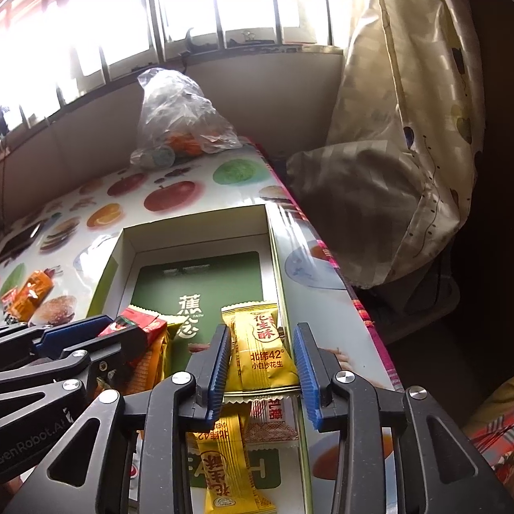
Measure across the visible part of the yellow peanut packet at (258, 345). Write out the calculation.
Actual size ≈ 2.2 cm
Edges: (236, 352), (281, 340)
Size in pixels = √((281 - 236)² + (352 - 340)²) = 47 px
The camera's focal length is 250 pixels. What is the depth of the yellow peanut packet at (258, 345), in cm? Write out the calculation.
Distance = focal length × actual size / size in pixels = 250 × 2.2 / 47 = 11.7 cm
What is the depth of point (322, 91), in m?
0.488
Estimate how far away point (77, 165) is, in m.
0.463
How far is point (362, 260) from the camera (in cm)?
48.0
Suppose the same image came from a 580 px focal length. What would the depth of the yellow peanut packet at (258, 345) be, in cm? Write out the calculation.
Distance = focal length × actual size / size in pixels = 580 × 2.2 / 47 = 27.1 cm
